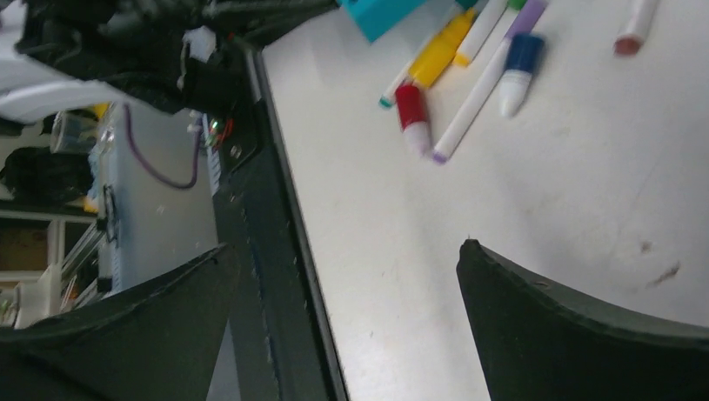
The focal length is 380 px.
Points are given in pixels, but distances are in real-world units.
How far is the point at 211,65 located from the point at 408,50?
25.5 centimetres

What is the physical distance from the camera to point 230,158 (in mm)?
461

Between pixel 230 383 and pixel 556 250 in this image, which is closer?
pixel 556 250

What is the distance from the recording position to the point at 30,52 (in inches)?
12.18

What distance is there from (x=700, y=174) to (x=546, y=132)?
0.076 meters

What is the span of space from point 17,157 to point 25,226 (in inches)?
17.39

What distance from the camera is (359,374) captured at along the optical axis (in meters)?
0.301

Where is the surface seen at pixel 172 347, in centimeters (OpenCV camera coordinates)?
(-4.6, 3.7, 9.4)

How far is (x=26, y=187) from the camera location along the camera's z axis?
208.1cm

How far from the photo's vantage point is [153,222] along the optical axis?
1.976 feet

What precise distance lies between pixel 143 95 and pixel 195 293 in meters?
0.353

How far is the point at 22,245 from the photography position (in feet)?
7.172

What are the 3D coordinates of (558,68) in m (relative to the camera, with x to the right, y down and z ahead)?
(0.127, -0.082, 0.234)

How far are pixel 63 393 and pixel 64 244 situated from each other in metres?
2.793

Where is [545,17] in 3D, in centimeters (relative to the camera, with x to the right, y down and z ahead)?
(12.3, -11.8, 24.2)

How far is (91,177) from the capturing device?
2.195 meters

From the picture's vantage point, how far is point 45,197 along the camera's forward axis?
7.104ft

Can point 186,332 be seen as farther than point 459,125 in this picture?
No

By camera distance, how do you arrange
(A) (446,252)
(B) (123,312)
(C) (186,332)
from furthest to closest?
(A) (446,252) → (C) (186,332) → (B) (123,312)

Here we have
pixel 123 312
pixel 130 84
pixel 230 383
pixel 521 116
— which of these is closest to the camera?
pixel 123 312

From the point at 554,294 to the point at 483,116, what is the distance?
194mm

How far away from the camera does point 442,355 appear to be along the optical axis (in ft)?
0.849

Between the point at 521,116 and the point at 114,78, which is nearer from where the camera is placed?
the point at 521,116
